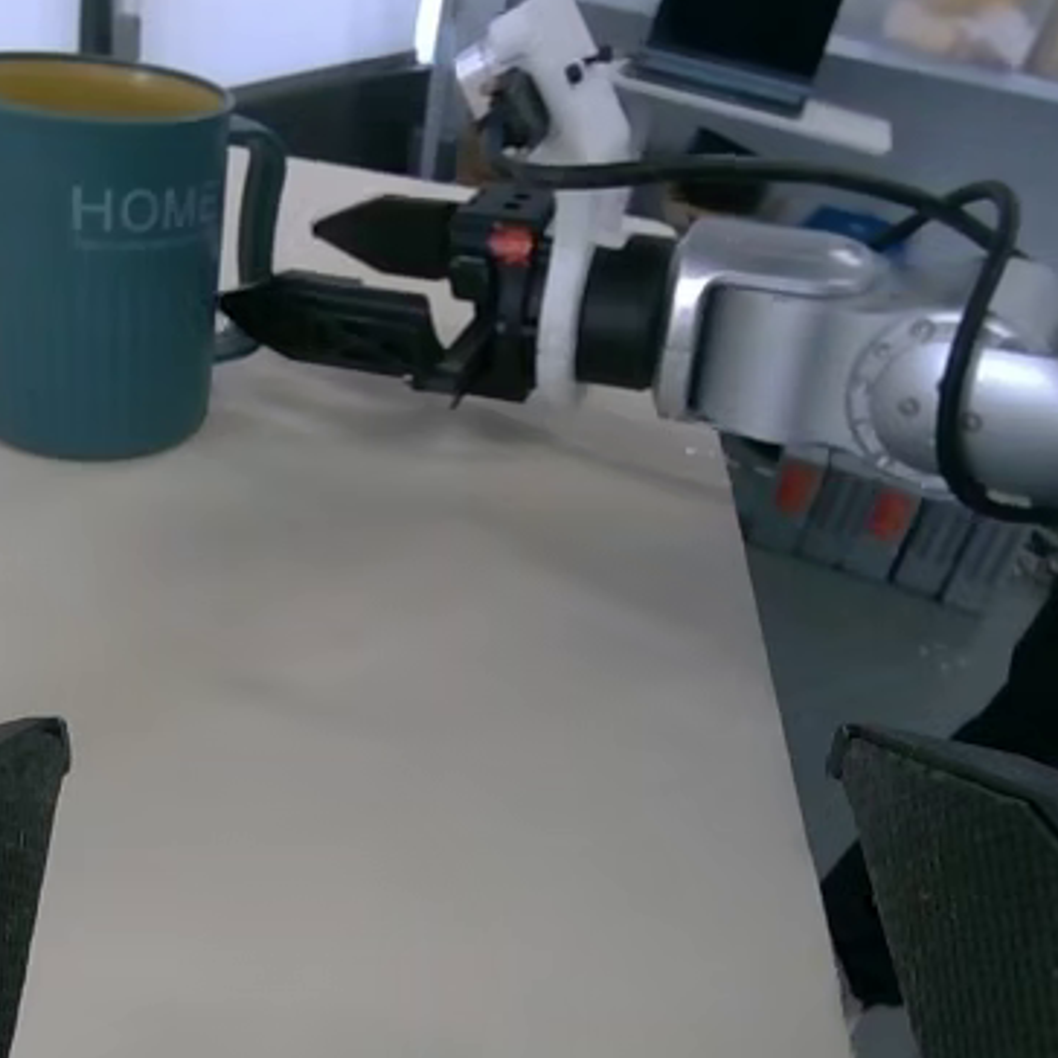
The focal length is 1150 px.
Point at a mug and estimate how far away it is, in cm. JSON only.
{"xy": [82, 167], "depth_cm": 29.3}
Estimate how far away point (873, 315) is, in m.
0.320
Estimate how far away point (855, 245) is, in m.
0.340
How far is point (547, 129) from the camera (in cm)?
34.3
